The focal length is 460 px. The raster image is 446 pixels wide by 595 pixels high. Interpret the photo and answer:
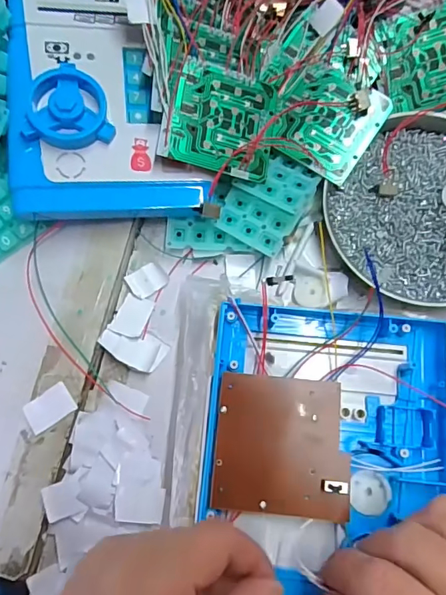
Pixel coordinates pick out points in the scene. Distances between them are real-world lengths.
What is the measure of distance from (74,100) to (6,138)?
0.166ft

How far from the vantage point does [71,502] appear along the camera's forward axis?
27.3 cm

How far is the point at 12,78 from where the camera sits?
0.969ft

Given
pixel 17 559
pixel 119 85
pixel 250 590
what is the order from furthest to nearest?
1. pixel 119 85
2. pixel 17 559
3. pixel 250 590

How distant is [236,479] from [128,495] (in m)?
0.073

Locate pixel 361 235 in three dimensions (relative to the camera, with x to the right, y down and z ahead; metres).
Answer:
(0.096, -0.043, 0.317)

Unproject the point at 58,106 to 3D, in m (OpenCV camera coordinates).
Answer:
(-0.101, -0.117, 0.279)

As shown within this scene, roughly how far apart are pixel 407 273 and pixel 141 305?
183mm

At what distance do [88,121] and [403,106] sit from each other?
0.219 meters

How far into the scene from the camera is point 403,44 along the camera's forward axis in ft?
1.049

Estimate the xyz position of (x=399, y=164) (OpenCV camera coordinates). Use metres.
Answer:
(0.127, -0.096, 0.328)

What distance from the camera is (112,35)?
31.0cm

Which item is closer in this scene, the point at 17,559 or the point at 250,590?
the point at 250,590

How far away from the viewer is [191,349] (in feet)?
0.910

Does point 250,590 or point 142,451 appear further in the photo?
point 142,451

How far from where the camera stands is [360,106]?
1.016 feet

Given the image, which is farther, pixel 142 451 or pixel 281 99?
pixel 281 99

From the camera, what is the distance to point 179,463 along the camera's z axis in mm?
261

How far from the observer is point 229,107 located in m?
0.302

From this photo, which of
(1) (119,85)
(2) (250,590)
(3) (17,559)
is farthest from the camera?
(1) (119,85)

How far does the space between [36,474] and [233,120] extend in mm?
256

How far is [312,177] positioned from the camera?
1.018ft

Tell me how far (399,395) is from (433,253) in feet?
0.350
